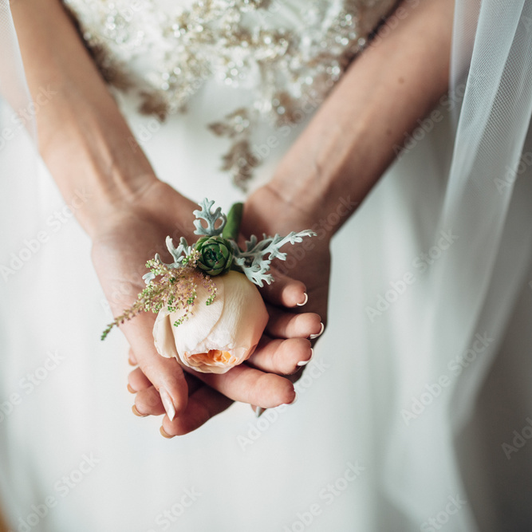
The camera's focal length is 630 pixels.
Q1. Tell me the distance between the camera and the silvery green leaf located at (264, 254). No need to be exact.
A1. 37 cm

Q2. Can you tell if the pink astilbe sprig is more than 60 cm away from the camera?
A2. No

Q3. Give me the depth of the spot at pixel (82, 401). No need to be exact.
A3. 46 cm

Q4. What's the distance from my viewpoint to the spot at pixel (450, 241)? No need to be exact.
A4. 47 cm

Q5. depth of the spot at pixel (415, 401)
No need to be exact.
A5. 47 cm

